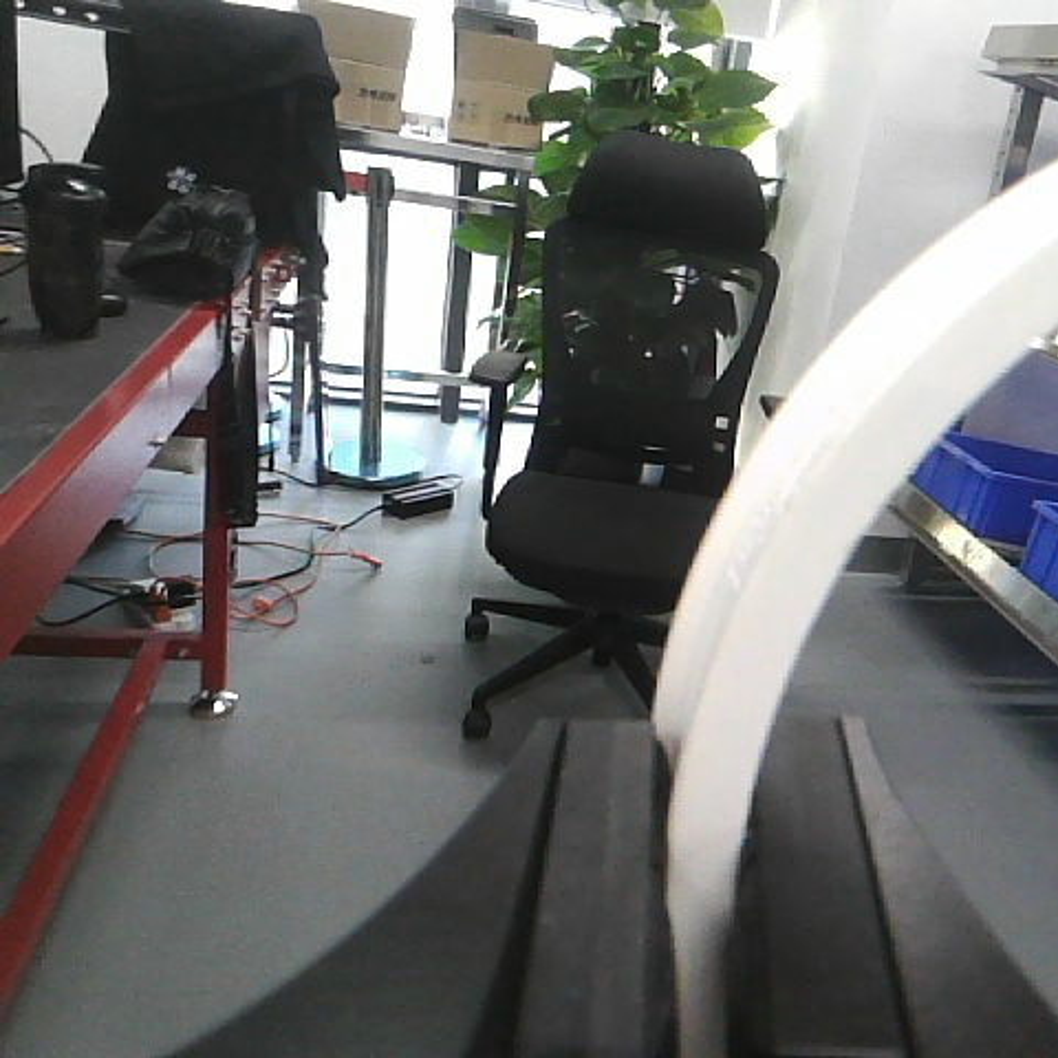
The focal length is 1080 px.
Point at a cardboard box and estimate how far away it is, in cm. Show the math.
Pixel: (501, 71)
Opposite edges: (455, 85), (531, 94)
Size in the image = sqrt((531 - 455)^2 + (94 - 85)^2) = 77 px
Real size: about 20.0 cm
Depth = focal length * real size / size in the image = 1080 * 20.0 / 77 = 280.5 cm
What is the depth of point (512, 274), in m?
2.992
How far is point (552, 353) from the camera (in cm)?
215.5
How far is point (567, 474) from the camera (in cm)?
228.5
